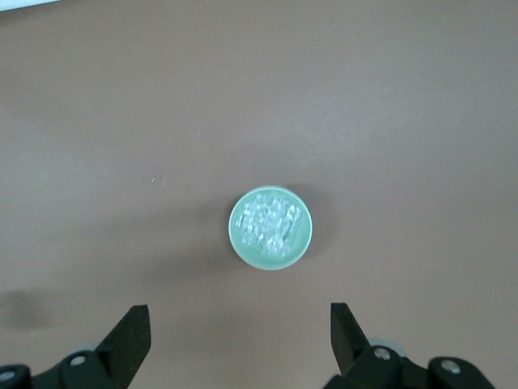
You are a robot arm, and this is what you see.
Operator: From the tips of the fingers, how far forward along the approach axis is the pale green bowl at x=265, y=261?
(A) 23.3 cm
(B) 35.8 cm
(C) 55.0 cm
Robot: B
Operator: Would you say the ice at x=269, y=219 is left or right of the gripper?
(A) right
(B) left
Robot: A
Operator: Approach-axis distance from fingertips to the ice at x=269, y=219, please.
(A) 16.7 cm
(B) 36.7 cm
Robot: B
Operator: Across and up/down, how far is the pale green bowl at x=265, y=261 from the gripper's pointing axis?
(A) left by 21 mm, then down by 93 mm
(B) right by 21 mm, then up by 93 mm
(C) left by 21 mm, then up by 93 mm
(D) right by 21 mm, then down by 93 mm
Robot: D
